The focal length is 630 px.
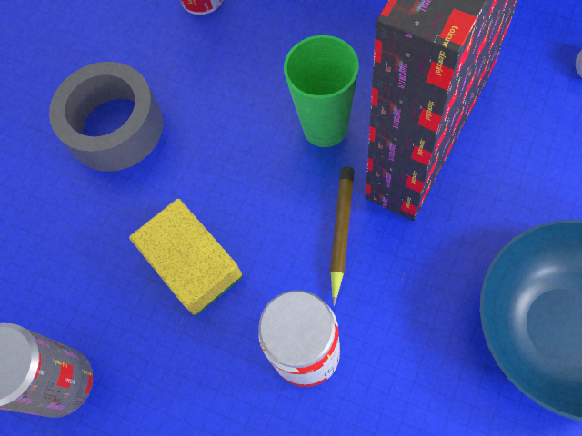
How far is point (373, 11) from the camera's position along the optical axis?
0.738 m

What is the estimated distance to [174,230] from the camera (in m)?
0.614

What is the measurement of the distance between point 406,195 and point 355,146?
4.22 inches

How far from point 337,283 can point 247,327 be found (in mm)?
98

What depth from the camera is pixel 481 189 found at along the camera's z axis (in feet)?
2.113

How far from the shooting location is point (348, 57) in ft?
1.954

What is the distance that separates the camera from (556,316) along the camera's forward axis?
1.925ft

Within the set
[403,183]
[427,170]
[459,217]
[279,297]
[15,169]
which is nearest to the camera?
[279,297]

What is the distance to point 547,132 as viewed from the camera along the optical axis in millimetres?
661

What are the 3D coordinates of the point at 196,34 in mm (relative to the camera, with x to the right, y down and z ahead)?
(-112, -218, 747)

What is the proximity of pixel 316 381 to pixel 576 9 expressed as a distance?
0.513 m

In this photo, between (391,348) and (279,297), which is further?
(391,348)

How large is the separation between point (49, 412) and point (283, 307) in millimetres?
244

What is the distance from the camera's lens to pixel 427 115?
0.453m

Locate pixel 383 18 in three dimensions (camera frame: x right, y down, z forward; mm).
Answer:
(57, -124, 389)

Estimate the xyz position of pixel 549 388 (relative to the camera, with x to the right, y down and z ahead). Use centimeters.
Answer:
(22.8, 15.0, 55.1)

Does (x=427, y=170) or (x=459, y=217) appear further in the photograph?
(x=459, y=217)

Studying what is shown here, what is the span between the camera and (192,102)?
71.3 centimetres

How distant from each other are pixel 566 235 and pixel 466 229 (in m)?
0.092

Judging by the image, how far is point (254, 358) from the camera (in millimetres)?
601

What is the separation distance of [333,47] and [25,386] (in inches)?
15.79

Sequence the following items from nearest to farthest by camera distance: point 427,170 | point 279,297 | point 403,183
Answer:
point 279,297 < point 427,170 < point 403,183
